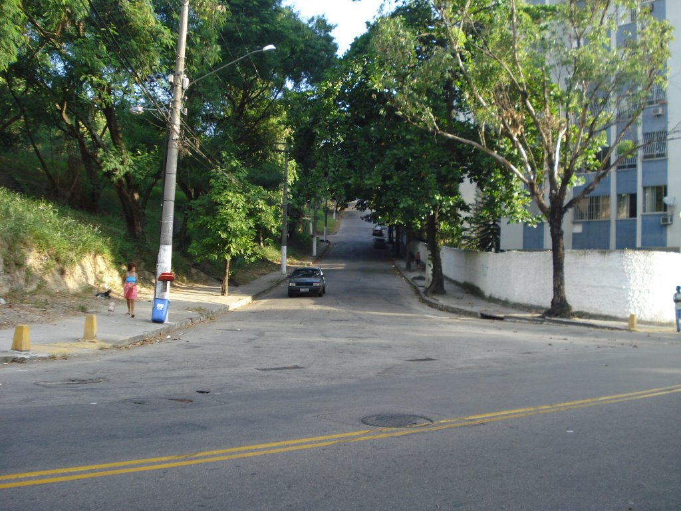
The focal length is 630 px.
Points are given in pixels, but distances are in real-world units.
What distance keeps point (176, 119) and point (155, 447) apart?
48.6 ft

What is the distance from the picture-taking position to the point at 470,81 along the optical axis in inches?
859

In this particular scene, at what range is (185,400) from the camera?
8539 mm

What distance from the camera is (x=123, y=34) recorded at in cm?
2247

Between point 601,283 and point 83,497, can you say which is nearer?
point 83,497

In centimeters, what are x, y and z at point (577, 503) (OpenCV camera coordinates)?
(186, 195, 492)

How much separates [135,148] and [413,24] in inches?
551

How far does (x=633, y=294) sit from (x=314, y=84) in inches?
818

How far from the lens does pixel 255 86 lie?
34812mm

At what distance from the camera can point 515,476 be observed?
553 cm

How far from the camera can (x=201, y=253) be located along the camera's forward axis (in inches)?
1099

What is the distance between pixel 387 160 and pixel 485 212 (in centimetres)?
580

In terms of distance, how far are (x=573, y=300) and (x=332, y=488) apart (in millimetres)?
20265

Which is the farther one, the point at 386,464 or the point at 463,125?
the point at 463,125

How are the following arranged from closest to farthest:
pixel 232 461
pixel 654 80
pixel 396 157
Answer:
1. pixel 232 461
2. pixel 654 80
3. pixel 396 157

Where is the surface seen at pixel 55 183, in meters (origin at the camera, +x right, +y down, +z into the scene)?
(-13.94, -3.50, 30.67)

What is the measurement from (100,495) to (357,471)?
84.1 inches

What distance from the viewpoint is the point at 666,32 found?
20.0 meters

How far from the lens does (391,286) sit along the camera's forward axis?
3791 centimetres

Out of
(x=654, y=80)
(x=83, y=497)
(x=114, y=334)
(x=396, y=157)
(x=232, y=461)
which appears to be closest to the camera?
(x=83, y=497)

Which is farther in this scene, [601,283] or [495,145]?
[495,145]

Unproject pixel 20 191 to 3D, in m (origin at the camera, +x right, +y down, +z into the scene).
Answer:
(-14.55, -2.89, 28.53)

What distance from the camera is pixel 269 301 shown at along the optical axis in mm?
28594
